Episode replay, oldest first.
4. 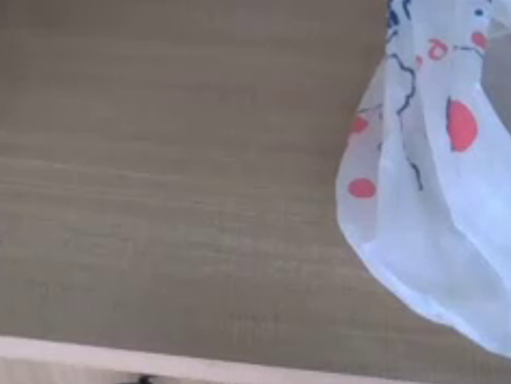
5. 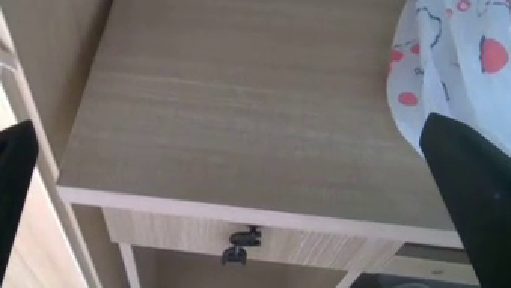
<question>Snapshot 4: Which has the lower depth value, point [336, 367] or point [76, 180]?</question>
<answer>point [336, 367]</answer>
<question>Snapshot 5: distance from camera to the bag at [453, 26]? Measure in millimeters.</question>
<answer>433 mm</answer>
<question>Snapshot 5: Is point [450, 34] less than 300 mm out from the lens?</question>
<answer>no</answer>
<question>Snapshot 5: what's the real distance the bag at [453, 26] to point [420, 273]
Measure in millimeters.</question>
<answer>247 mm</answer>
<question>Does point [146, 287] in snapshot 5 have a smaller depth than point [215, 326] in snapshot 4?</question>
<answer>no</answer>
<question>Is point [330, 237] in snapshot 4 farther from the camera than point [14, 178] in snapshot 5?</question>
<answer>yes</answer>
